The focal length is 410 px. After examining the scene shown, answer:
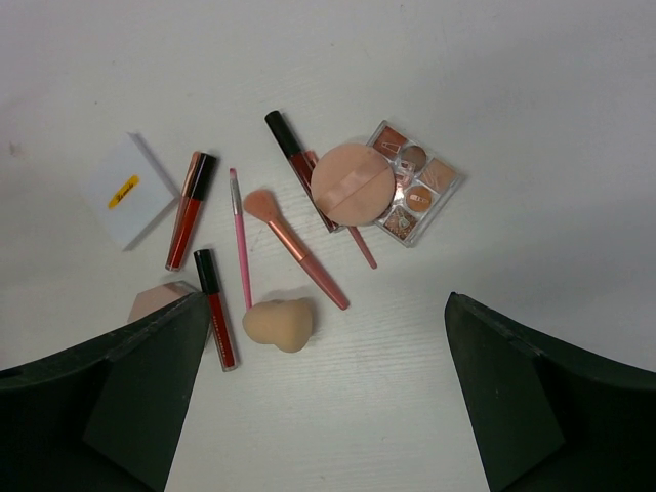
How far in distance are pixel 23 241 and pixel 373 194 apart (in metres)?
0.355

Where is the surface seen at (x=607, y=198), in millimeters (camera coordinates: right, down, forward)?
(184, -30, 260)

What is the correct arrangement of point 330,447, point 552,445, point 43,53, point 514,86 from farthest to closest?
point 43,53, point 330,447, point 514,86, point 552,445

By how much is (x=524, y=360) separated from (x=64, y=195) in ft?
1.374

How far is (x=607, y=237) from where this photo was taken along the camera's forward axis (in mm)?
261

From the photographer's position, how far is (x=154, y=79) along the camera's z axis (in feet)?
1.135

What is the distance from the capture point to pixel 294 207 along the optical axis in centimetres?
31.9

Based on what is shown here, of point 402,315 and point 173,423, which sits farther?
point 402,315

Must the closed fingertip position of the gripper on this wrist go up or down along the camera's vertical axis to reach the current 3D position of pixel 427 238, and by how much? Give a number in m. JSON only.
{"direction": "up", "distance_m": 0.025}

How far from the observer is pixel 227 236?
0.336 meters

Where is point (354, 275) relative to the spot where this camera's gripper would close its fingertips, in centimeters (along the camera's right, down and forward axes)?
(2.3, 0.3, 16.0)

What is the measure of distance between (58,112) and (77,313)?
0.191m

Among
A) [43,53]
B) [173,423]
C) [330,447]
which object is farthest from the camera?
[43,53]

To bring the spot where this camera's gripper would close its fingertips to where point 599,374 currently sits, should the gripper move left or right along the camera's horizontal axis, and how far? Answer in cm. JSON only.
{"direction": "right", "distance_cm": 4.9}

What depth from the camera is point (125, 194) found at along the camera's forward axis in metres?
0.349

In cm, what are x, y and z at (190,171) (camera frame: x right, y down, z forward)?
(-11.2, -6.1, 33.7)

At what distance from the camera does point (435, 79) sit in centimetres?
28.5

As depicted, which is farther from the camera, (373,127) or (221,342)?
(221,342)

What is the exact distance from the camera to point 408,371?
0.302 metres

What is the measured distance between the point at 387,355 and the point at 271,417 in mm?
114

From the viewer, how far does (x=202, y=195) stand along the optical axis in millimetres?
333

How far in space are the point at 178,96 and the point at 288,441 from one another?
0.994 ft

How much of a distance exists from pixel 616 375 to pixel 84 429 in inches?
3.85

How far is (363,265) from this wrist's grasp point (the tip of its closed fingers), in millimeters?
160

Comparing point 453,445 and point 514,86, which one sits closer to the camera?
point 514,86

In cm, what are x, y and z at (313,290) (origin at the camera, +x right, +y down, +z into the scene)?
(-0.9, 3.6, 31.9)

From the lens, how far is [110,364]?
8.3cm
